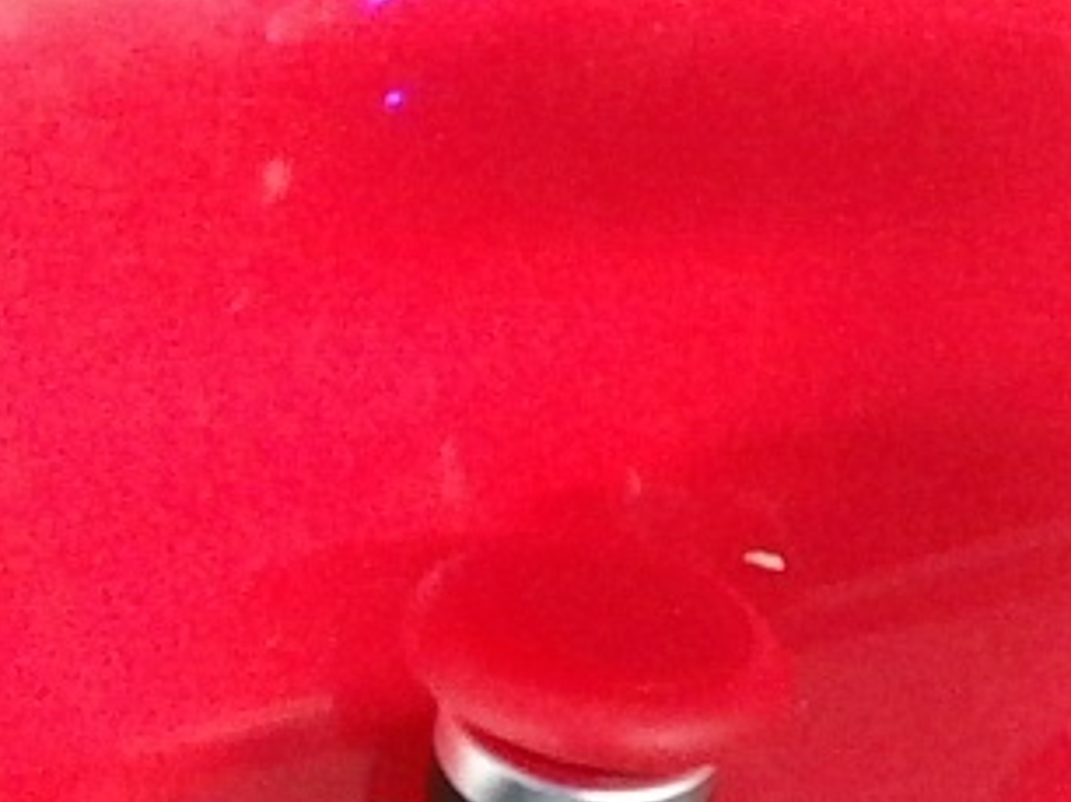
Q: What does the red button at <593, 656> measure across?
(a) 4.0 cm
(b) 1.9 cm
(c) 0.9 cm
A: a
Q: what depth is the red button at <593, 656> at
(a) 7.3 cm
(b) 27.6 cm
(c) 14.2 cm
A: c
